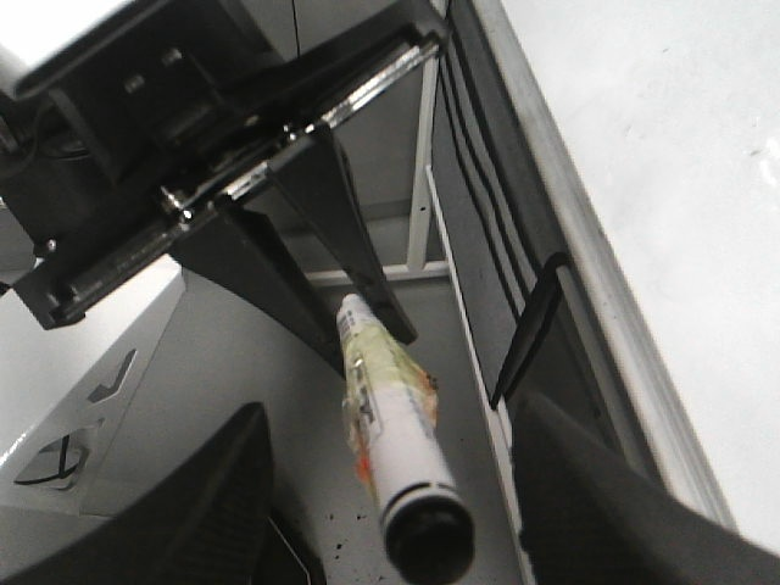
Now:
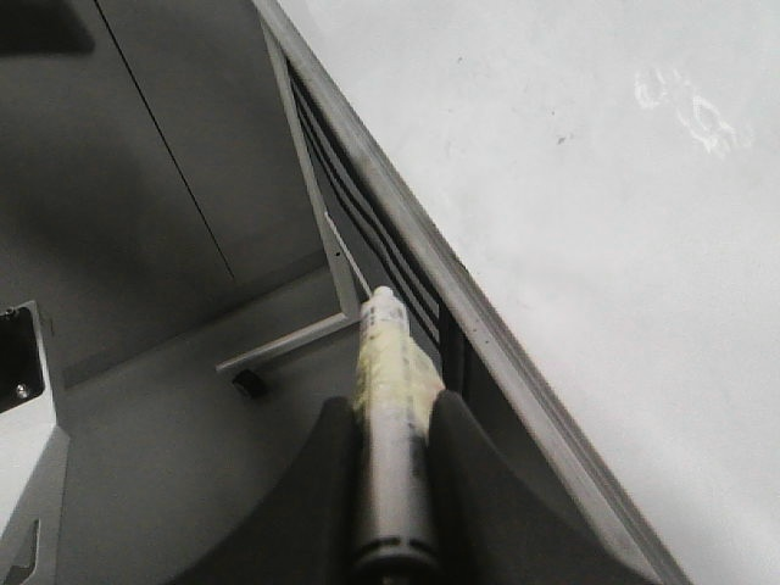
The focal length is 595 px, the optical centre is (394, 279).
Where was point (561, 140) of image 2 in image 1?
[754, 153]
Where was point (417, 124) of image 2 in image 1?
[599, 100]
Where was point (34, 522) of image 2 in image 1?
[132, 351]
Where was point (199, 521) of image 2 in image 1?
[219, 411]
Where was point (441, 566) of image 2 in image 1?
on the gripper
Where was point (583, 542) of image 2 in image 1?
on the gripper
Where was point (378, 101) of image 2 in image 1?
[562, 68]
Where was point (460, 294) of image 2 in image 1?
[597, 268]
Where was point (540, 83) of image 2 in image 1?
[748, 93]
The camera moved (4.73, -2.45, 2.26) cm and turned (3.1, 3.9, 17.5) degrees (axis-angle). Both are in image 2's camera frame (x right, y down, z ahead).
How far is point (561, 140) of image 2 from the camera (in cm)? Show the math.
Same point in image 1: (754, 153)
Lens distortion: small
Corrected for the turn = (754, 153) rotated by (-3.1, -3.9, -17.5) degrees = (650, 99)
Shift in x = 650 - 561 = 89 px
Pixels from centre = 650 - 394 = 256 px
Depth = (focal length * move right - pixels from centre * move ahead) / shift = (595 * 4.73 - 256 * 2.26) / 89 = (2814.35 - 578.56) / 89 = 2235.79 / 89 = 25.1 cm
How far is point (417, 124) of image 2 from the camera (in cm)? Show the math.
Same point in image 1: (599, 100)
Lens distortion: small
Corrected for the turn = (599, 100) rotated by (-3.1, -3.9, -17.5) degrees = (496, 92)
Shift in x = 496 - 417 = 79 px
Pixels from centre = 496 - 394 = 102 px
Depth = (focal length * move right - pixels from centre * move ahead) / shift = (595 * 4.73 - 102 * 2.26) / 79 = (2814.35 - 230.52) / 79 = 2583.83 / 79 = 32.7 cm
